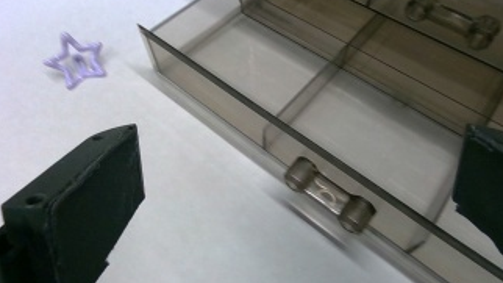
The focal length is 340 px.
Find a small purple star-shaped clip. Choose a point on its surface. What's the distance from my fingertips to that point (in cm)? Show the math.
Where the fingertips would meet: pixel (293, 133), depth ≈ 11.2 cm
Small purple star-shaped clip: pixel (88, 69), depth ≈ 18.4 cm
Forward = object depth - fingertip depth = 18.4 - 11.2 = 7.2 cm
Right of the fingertips ≈ -10.6 cm
Down from the fingertips ≈ -3.1 cm
Total distance = √(forward² + right² + down²) = √(7.2² + (-10.6)² + (-3.1)²) = 13.2 cm
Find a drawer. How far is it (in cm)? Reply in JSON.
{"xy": [261, 71], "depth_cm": 18.7}
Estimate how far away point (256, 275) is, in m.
0.12
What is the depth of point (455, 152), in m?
0.16
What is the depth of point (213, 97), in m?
0.15
